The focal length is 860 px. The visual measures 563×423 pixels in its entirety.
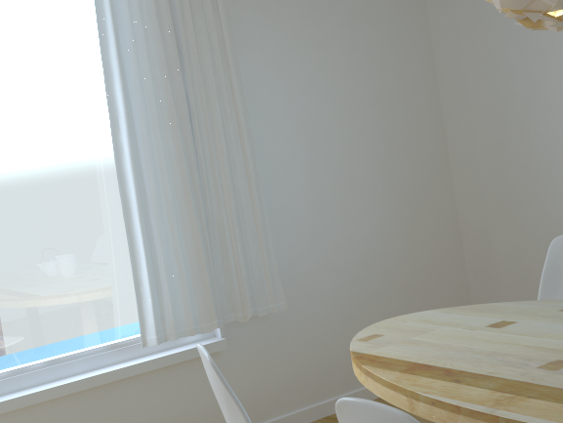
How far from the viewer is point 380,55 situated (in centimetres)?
489

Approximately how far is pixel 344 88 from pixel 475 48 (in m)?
0.78

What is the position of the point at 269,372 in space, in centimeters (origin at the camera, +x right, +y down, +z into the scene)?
(-6, 81, 441)

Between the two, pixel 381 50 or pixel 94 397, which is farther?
pixel 381 50

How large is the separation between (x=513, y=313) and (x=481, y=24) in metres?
2.23

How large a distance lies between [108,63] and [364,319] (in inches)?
77.4

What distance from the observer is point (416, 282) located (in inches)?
196

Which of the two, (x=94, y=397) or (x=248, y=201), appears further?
(x=248, y=201)

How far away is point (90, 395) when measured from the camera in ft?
12.7

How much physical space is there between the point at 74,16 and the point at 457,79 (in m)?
2.24

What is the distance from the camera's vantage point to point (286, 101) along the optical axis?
451 centimetres

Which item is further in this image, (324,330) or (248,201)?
(324,330)

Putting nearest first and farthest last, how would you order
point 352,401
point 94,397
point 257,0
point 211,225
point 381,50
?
1. point 352,401
2. point 94,397
3. point 211,225
4. point 257,0
5. point 381,50

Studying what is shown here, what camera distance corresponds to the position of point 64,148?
3924 millimetres

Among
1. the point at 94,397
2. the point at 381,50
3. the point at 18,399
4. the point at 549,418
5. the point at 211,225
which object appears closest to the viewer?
the point at 549,418

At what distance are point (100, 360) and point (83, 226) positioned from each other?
0.62 meters

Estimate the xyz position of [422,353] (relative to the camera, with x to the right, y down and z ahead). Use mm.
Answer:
(430, 430, 2700)

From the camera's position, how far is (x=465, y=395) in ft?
7.32

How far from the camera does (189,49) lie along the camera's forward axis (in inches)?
162

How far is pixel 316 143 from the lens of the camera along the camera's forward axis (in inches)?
182

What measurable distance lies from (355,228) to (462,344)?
2042 millimetres

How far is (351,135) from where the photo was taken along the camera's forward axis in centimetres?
475

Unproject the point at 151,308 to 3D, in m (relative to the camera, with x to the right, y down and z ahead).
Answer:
(-0.59, 0.44, 3.94)
